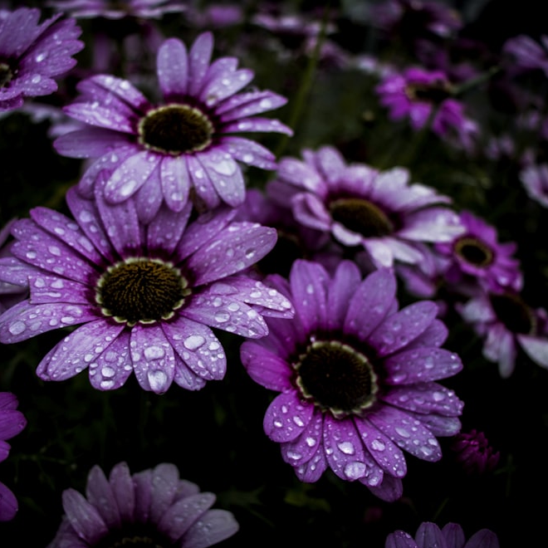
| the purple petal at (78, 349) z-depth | 12 cm |
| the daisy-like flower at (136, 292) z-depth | 14 cm |
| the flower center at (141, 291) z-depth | 14 cm |
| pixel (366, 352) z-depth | 16 cm |
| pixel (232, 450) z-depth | 17 cm |
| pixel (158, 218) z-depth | 15 cm |
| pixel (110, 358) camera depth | 12 cm |
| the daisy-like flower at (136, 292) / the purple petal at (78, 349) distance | 2 cm |
